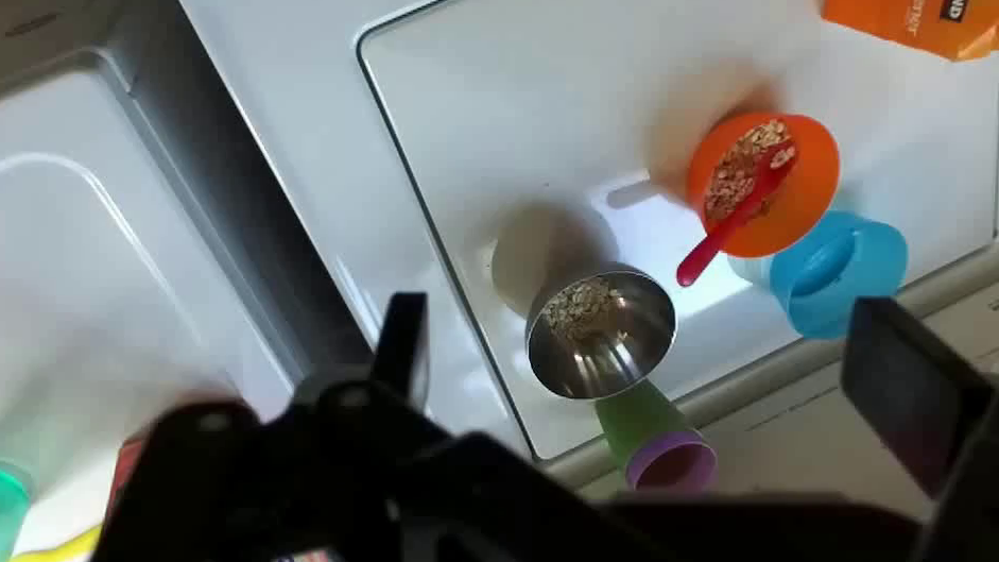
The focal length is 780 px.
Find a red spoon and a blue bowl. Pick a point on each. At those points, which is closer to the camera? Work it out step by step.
Red spoon: at (736, 218), depth ~ 61.8 cm
Blue bowl: at (853, 278), depth ~ 69.0 cm
Comparison: 61.8 < 69.0
Answer: red spoon
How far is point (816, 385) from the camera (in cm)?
78.0
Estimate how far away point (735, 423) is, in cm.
77.8
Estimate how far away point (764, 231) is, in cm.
64.6
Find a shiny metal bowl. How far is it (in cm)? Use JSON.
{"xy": [614, 363], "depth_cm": 65.0}
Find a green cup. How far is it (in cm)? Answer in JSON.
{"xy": [635, 416], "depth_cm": 67.8}
